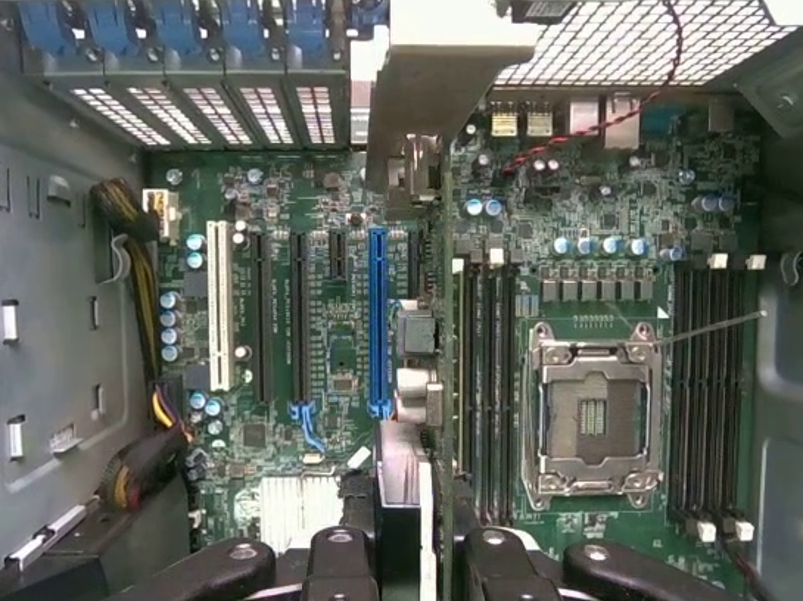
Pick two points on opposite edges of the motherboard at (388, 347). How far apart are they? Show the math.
Physical span ≈ 31.5 cm
Opposite edges: (162, 347), (752, 347)
Span in the image = 752 - 162 = 590 px
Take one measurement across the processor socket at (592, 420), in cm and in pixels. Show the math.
Physical span ≈ 8.4 cm
Opposite edges: (592, 341), (592, 495)
Span in the image = 495 - 341 = 154 px
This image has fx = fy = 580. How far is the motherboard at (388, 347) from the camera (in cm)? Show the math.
Depth = focal length * physical span / span in the image = 580 * 31.5 / 590 = 31.0 cm
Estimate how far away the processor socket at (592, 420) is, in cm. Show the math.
Depth = focal length * physical span / span in the image = 580 * 8.4 / 154 = 31.6 cm
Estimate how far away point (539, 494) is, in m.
0.312
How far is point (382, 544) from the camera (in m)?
0.116
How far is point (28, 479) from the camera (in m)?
0.195
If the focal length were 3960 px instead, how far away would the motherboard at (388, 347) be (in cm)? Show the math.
Depth = focal length * physical span / span in the image = 3960 * 31.5 / 590 = 211.4 cm
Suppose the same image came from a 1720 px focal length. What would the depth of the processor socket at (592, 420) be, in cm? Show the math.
Depth = focal length * physical span / span in the image = 1720 * 8.4 / 154 = 93.8 cm
